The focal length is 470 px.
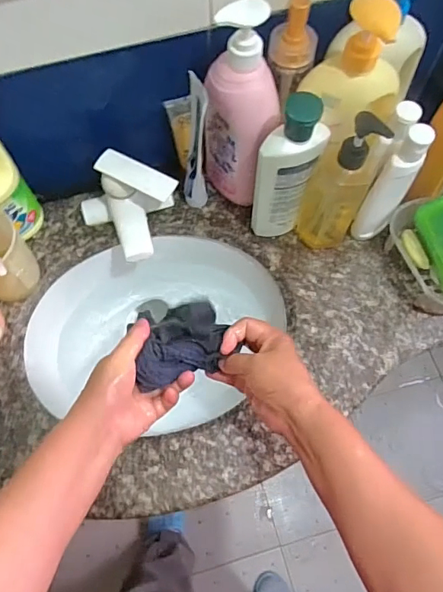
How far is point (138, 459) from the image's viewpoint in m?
0.54

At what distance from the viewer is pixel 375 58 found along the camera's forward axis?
0.47 m

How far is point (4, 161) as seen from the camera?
21.59 inches

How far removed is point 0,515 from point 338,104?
0.48m

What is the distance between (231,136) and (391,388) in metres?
1.05

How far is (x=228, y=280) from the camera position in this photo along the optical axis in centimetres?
74.6

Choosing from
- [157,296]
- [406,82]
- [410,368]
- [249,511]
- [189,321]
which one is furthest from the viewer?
[410,368]

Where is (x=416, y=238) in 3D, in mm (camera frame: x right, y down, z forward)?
(251, -73, 611)

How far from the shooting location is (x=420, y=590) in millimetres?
301

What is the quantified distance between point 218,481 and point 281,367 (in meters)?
0.20

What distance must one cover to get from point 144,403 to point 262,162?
28.8cm

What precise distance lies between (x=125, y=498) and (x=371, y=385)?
1.063 feet

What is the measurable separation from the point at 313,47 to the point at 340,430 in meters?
0.41

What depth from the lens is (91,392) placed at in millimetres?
419

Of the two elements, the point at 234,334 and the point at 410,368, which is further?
the point at 410,368

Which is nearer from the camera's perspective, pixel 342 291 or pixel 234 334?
pixel 234 334

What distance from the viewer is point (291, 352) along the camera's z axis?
444 mm

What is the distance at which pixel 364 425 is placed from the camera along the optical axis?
137.0 centimetres

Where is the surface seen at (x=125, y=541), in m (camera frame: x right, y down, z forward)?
(-0.248, 0.632, 1.180)

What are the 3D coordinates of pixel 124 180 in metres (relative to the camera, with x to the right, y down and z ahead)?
(-0.121, -0.144, 0.580)

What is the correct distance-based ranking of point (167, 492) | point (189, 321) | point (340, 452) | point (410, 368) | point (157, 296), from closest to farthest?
point (340, 452)
point (189, 321)
point (167, 492)
point (157, 296)
point (410, 368)

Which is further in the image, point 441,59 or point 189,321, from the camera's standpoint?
point 441,59

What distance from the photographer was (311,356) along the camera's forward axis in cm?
59.7
